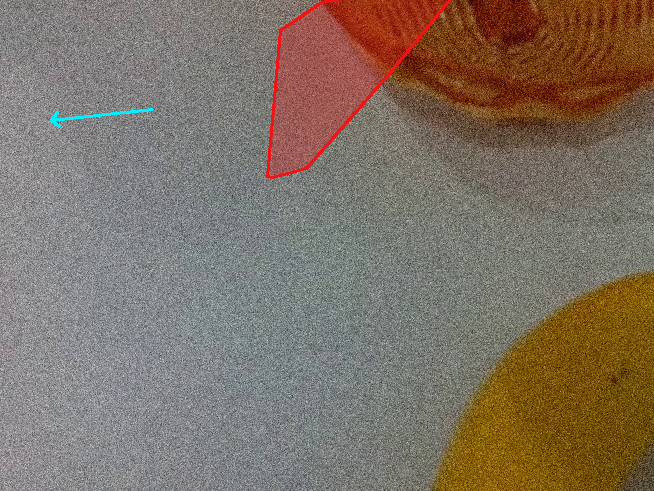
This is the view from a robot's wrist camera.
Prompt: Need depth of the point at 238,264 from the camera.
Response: 240 millimetres

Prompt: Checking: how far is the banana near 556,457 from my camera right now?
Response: 176 millimetres

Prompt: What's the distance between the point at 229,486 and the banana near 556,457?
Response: 83 millimetres

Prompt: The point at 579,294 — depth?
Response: 221 millimetres

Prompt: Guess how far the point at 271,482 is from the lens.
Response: 210 millimetres

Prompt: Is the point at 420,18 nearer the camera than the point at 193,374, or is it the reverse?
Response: The point at 193,374

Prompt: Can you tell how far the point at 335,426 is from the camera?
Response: 214 millimetres

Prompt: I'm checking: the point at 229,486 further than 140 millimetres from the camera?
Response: Yes

